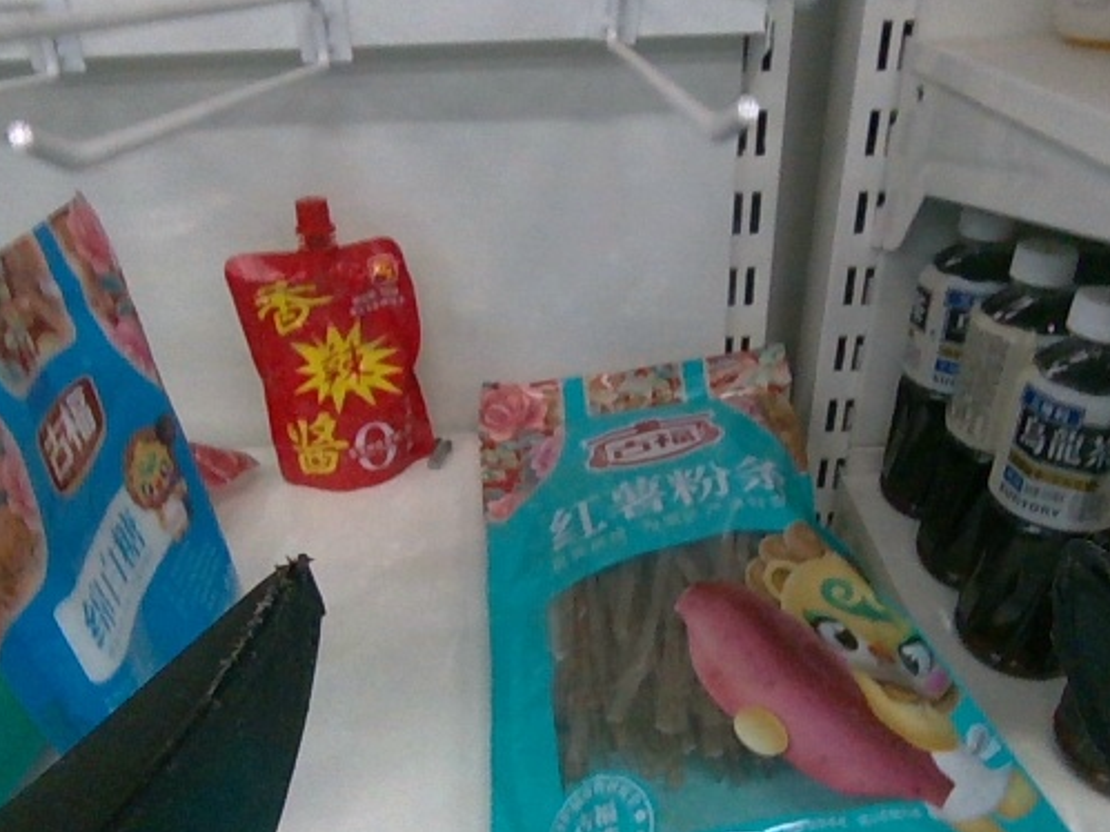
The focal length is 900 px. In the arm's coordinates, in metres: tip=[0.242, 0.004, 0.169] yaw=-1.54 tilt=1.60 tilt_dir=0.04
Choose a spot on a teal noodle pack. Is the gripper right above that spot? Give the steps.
Teal noodle pack: pixel (730, 728)
Where the gripper would land: below the picture
Gap right in the picture ≈ 0.040 m
Gap up in the picture ≈ 0.160 m
Picture right, in the arm's axes = (cos(yaw), sin(yaw)) = (cos(-1.54), sin(-1.54)) = (0.031, -1.000)
Picture up, in the arm's axes = (-sin(yaw), cos(yaw)) = (1.000, 0.031)
Move = gap right · picture right + gap up · picture up = 0.040 · (0.031, -1.000) + 0.160 · (1.000, 0.031) = (0.161, -0.035) m
New position = tip + move = (0.242, 0.004) + (0.161, -0.035) = (0.403, -0.031) m
Distance to move = √(0.161² + (-0.035)²) = 0.165 m
Lined up (within 0.02 m)? 0.165 ≥ 0.02, so no
